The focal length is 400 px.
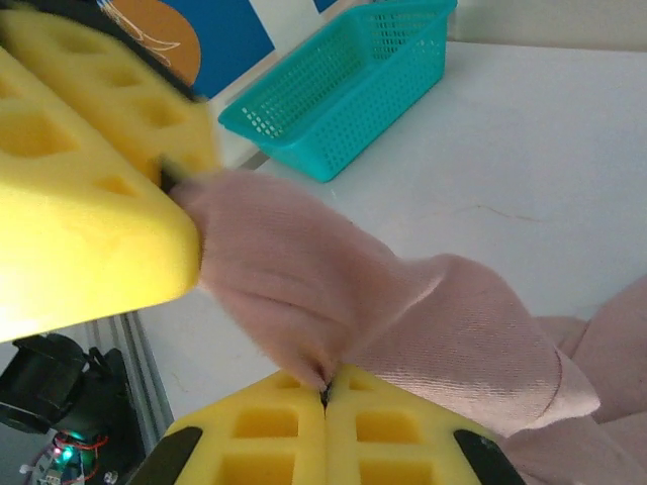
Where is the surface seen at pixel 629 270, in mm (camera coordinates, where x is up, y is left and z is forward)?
(-23, -254, 325)

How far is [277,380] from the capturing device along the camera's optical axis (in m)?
0.081

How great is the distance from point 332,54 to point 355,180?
31.4 cm

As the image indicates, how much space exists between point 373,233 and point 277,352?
1.352ft

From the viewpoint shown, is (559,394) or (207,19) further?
(207,19)

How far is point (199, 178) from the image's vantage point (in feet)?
0.240

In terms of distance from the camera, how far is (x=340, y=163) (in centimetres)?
57.6

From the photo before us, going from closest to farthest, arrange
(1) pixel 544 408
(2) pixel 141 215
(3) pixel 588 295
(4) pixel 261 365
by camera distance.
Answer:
(2) pixel 141 215 < (1) pixel 544 408 < (3) pixel 588 295 < (4) pixel 261 365

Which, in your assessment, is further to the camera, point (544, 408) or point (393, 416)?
point (544, 408)

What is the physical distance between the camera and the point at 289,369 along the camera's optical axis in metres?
0.079

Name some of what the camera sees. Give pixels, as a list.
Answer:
- pink t-shirt (404, 303)

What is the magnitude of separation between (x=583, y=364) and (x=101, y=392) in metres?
0.470

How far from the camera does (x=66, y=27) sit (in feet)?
0.275

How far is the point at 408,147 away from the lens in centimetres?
56.3

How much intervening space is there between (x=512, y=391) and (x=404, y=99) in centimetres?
55.2

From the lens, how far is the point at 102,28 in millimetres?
91

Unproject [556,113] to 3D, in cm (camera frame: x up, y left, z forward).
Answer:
(15.6, -28.4, 47.6)

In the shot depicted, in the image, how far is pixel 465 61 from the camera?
2.102ft
